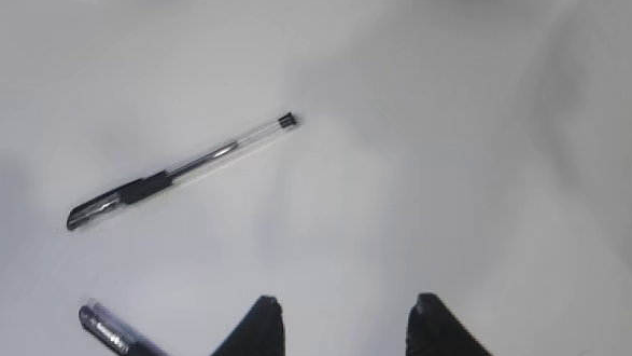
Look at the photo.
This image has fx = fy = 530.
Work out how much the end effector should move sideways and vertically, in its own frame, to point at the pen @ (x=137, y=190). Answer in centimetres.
Left by 11.7 centimetres and down by 5.2 centimetres
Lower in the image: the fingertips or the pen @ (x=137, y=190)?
The fingertips
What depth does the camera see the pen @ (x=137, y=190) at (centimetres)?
31.5 centimetres
